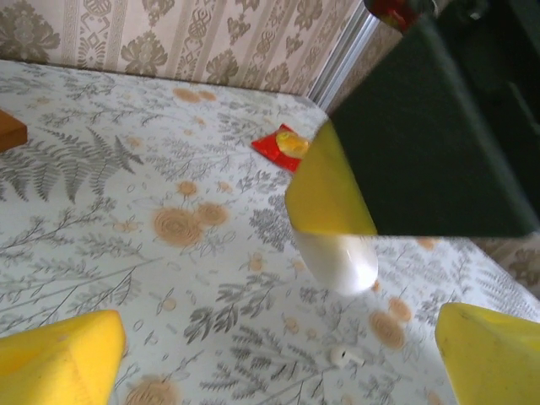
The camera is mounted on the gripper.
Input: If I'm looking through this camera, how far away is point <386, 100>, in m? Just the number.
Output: 0.08
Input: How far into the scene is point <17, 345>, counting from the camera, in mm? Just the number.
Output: 70
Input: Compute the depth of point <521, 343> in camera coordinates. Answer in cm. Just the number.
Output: 7
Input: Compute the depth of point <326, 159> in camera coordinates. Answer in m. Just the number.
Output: 0.09
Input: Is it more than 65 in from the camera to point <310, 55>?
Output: no
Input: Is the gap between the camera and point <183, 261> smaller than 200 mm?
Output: no
